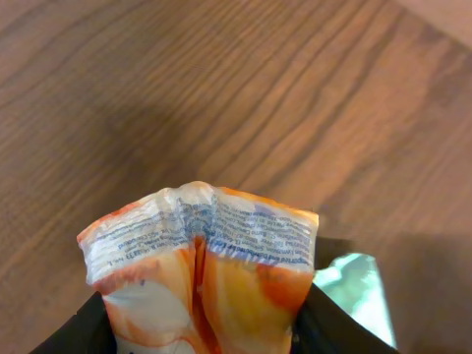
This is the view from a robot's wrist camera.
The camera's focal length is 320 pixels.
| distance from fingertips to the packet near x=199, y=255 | 3.1 centimeters |
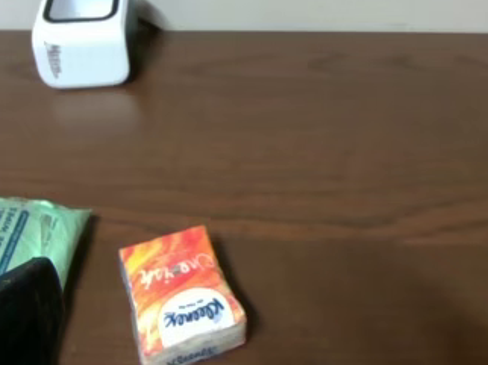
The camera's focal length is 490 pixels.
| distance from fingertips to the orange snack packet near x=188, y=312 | 16.8 centimeters |
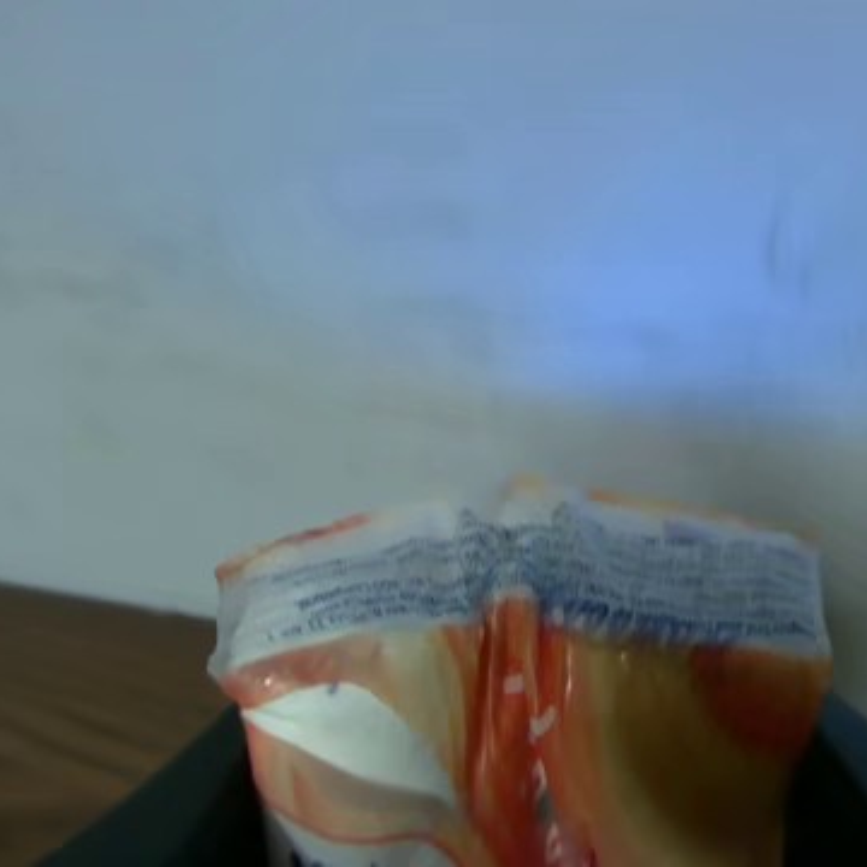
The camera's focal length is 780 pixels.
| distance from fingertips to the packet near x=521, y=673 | 3.1 centimeters |
